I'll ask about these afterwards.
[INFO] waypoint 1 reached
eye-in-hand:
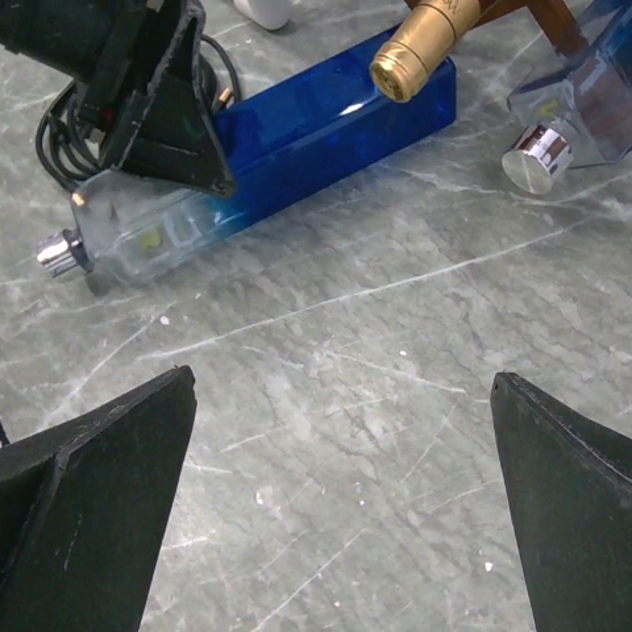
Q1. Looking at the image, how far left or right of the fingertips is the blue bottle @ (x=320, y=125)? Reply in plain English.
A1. 2.3 cm to the left.

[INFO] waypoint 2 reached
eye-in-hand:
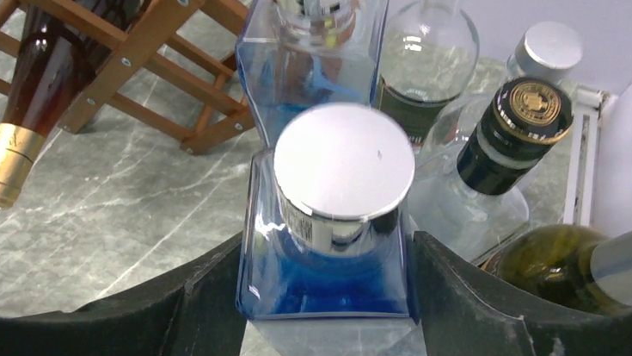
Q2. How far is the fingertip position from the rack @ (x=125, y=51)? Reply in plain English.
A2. Distance is 25.4 cm.

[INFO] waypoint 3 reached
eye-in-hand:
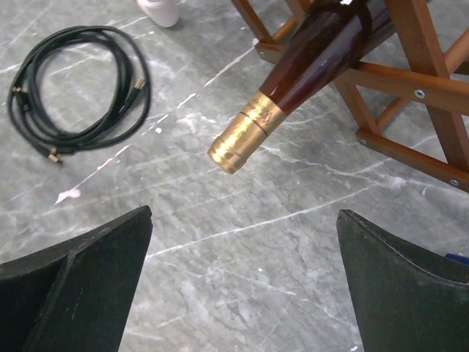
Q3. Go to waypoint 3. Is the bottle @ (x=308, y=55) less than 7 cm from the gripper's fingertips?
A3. no

